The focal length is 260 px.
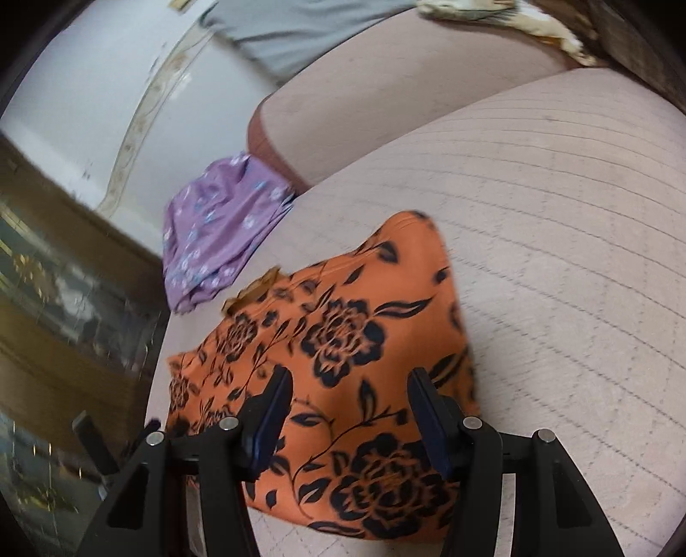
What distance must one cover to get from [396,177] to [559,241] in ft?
0.77

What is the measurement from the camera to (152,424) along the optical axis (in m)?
0.29

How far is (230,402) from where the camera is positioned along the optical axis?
0.878ft

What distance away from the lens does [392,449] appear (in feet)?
0.47

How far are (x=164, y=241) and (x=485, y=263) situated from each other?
95.8 centimetres

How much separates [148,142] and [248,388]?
1025 mm

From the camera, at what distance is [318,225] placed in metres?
0.39

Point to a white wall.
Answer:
[107,86]

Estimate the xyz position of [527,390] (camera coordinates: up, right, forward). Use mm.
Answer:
(-57, 115, 133)

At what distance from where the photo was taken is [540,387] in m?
0.13

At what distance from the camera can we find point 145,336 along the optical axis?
0.91 m

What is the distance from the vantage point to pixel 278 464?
0.18 meters

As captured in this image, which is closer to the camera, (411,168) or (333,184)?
(411,168)

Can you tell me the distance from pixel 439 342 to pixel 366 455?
88mm

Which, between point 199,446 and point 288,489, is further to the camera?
point 288,489

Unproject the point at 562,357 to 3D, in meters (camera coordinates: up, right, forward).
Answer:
(-0.037, 0.139, 0.125)

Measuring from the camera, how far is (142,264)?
973 mm

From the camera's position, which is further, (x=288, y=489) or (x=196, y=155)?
(x=196, y=155)
